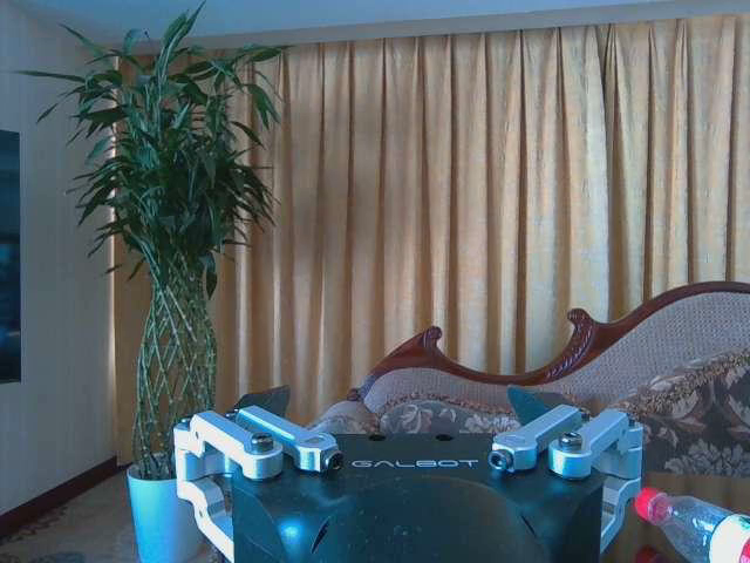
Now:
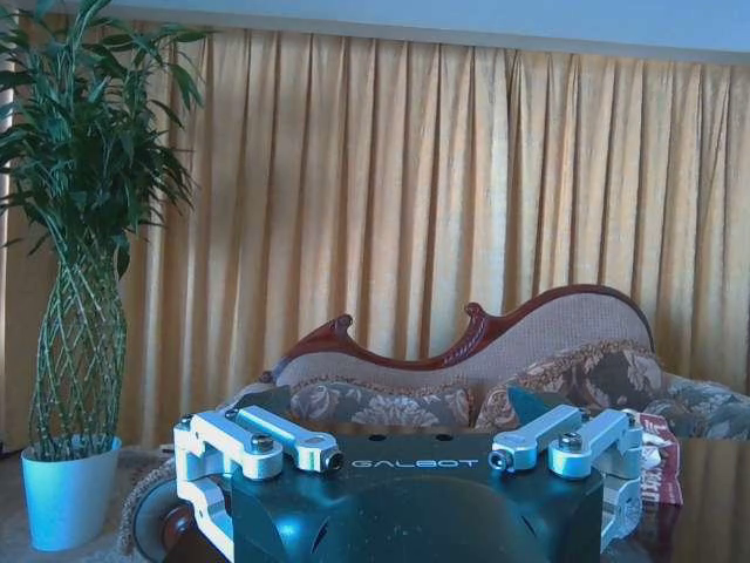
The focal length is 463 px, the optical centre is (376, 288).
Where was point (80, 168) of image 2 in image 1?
[168, 193]
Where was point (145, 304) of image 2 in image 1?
[235, 322]
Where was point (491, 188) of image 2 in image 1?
[588, 180]
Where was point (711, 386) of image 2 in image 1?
out of view
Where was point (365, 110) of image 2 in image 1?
[443, 110]
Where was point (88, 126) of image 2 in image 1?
[174, 152]
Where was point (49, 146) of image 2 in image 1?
[139, 173]
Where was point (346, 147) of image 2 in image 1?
[425, 150]
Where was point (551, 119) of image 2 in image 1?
[656, 96]
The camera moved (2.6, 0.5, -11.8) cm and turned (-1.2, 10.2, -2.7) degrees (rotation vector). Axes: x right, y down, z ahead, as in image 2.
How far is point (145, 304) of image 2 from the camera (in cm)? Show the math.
Same point in image 1: (235, 322)
Lens distortion: small
Without the rotation = (235, 322) rotated by (1.2, -10.2, 2.7) degrees = (138, 305)
Shift in x = 138 - 145 = -7 px, too small to triangulate
Depth by eye ~ 245.1 cm
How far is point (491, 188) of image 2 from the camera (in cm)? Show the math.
Same point in image 1: (588, 180)
Lens distortion: small
Without the rotation = (588, 180) rotated by (1.2, -10.2, 2.7) degrees = (500, 184)
Shift in x = 500 - 491 = 9 px, too small to triangulate
Depth by eye ~ 249.0 cm
